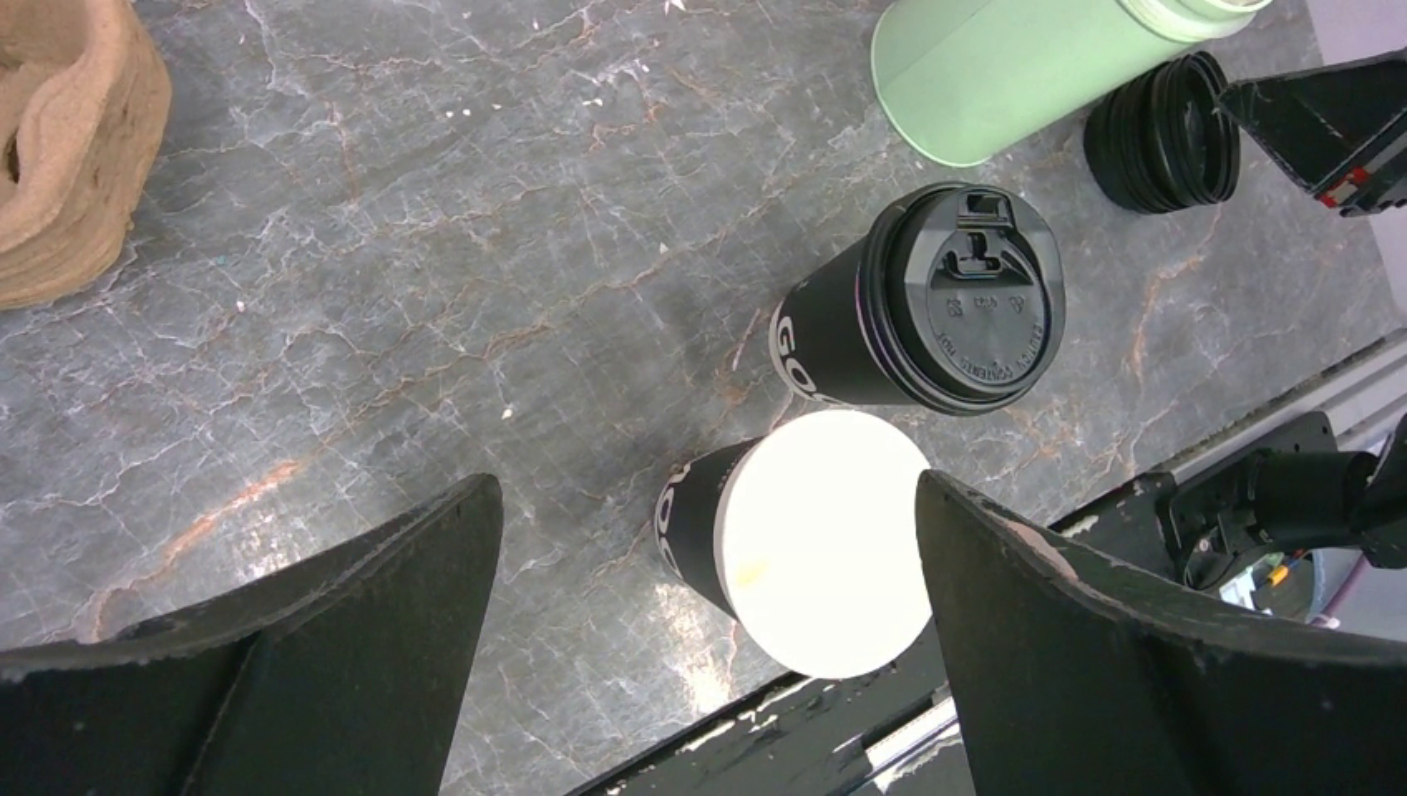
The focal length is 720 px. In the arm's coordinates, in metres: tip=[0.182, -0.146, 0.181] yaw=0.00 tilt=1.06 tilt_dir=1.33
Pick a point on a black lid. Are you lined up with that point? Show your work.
Black lid: pixel (974, 277)
Spot straight below the gripper: (552, 494)
Gap right in the picture ≈ 0.131 m
Gap up in the picture ≈ 0.078 m
Picture right, in the arm's axes = (cos(yaw), sin(yaw)) = (cos(0.00), sin(0.00)) = (1.000, 0.000)
Picture up, in the arm's axes = (-sin(yaw), cos(yaw)) = (0.000, 1.000)
Move = gap right × picture right + gap up × picture up = 0.131 × (1.000, 0.000) + 0.078 × (0.000, 1.000) = (0.131, 0.078) m
New position = tip + move = (0.182, -0.146) + (0.131, 0.078) = (0.313, -0.068) m
Distance to move = √(0.131² + 0.078²) = 0.152 m
Lined up (within 0.02 m)? 0.152 ≥ 0.02, so no
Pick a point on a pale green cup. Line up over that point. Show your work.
Pale green cup: pixel (989, 65)
Spot straight below the gripper: (552, 494)
Gap right in the picture ≈ 0.189 m
Gap up in the picture ≈ 0.202 m
Picture right, in the arm's axes = (cos(yaw), sin(yaw)) = (cos(0.00), sin(0.00)) = (1.000, 0.000)
Picture up, in the arm's axes = (-sin(yaw), cos(yaw)) = (0.000, 1.000)
Move = gap right × picture right + gap up × picture up = 0.189 × (1.000, 0.000) + 0.202 × (0.000, 1.000) = (0.189, 0.202) m
New position = tip + move = (0.182, -0.146) + (0.189, 0.202) = (0.371, 0.056) m
Distance to move = √(0.189² + 0.202²) = 0.277 m
Lined up before the move (within 0.02 m)? 0.277 ≥ 0.02, so no
